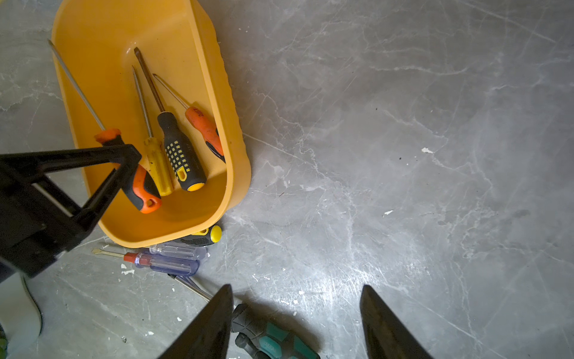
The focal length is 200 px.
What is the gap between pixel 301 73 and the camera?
221mm

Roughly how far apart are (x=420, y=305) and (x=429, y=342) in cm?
3.7

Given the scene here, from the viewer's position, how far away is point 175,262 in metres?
0.250

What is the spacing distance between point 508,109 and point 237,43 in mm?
281

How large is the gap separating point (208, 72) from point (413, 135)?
20.0 centimetres

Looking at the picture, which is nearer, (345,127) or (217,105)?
(217,105)

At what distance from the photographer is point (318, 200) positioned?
8.88 inches

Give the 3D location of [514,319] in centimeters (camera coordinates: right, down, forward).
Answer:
(21.6, 12.5, 19.2)

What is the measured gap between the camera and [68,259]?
12.32 inches

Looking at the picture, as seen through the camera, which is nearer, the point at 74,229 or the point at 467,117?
the point at 74,229

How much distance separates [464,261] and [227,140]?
0.825ft

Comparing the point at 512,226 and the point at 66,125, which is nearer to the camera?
the point at 512,226

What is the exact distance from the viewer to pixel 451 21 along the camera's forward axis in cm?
19.0

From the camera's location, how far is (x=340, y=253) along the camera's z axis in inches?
8.79

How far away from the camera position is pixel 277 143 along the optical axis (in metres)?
0.231

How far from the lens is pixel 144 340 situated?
0.289 meters

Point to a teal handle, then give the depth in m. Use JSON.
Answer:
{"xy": [273, 339], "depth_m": 0.217}

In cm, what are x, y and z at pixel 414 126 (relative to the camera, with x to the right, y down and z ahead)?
(12.5, -5.0, 20.1)
